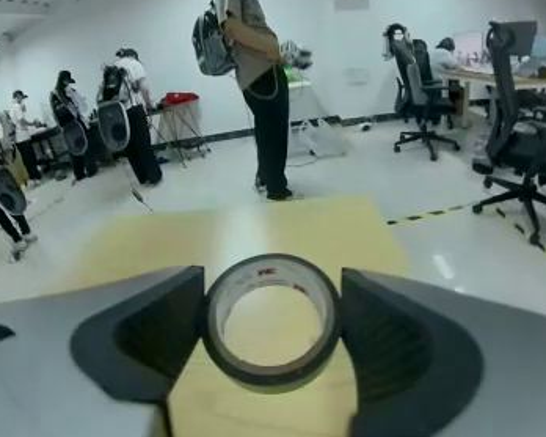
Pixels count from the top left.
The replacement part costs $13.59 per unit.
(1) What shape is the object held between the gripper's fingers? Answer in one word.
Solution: Ring
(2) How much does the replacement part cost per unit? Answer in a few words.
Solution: $13.59 per unit
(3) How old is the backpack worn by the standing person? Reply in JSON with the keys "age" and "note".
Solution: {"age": null, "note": "The photo can't show how old the backpack is."}
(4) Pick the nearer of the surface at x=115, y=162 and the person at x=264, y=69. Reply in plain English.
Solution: Looking at the surface at x=115, y=162 and the person at x=264, y=69, what sits nearer the lens is the person at x=264, y=69.
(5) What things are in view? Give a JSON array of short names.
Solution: ["roll of tape", "gripper fingers", "people", "backpack", "office chairs", "desk", "monitor", "plastic bag", "floor", "wall"]
